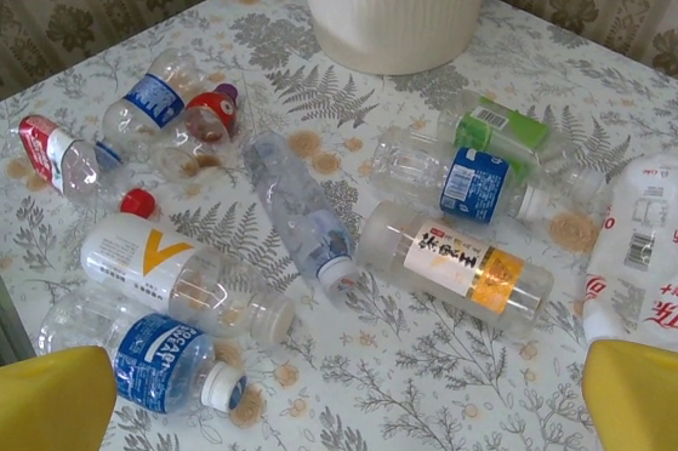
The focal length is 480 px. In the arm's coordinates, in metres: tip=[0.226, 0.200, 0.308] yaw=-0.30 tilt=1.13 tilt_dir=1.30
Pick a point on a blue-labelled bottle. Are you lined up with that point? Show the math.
Blue-labelled bottle: at (158, 363)
Going straight down, the gripper lands: below the image
Gap right in the image ≈ -0.146 m
Gap up in the image ≈ 0.086 m
Image right, in the arm's axes = (cos(yaw), sin(yaw)) = (cos(-0.30), sin(-0.30)) = (0.955, -0.296)
Image up, in the arm's axes = (-sin(yaw), cos(yaw)) = (0.296, 0.955)
Move = gap right · image right + gap up · image up = -0.146 · (0.955, -0.296) + 0.086 · (0.296, 0.955) = (-0.114, 0.125) m
New position = tip + move = (0.226, 0.200) + (-0.114, 0.125) = (0.112, 0.325) m
Distance to move = √((-0.114)² + 0.125²) = 0.169 m
Lined up (within 0.02 m)? 0.169 ≥ 0.02, so no
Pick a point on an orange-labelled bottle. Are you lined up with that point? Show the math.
Orange-labelled bottle: at (455, 266)
Going straight down, the gripper lands: below the image
Gap right in the image ≈ 0.072 m
Gap up in the image ≈ 0.154 m
Image right, in the arm's axes = (cos(yaw), sin(yaw)) = (cos(-0.30), sin(-0.30)) = (0.955, -0.296)
Image up, in the arm's axes = (-sin(yaw), cos(yaw)) = (0.296, 0.955)
Move = gap right · image right + gap up · image up = 0.072 · (0.955, -0.296) + 0.154 · (0.296, 0.955) = (0.114, 0.126) m
New position = tip + move = (0.226, 0.200) + (0.114, 0.126) = (0.340, 0.326) m
Distance to move = √(0.114² + 0.126²) = 0.170 m
Lined up (within 0.02 m)? 0.170 ≥ 0.02, so no
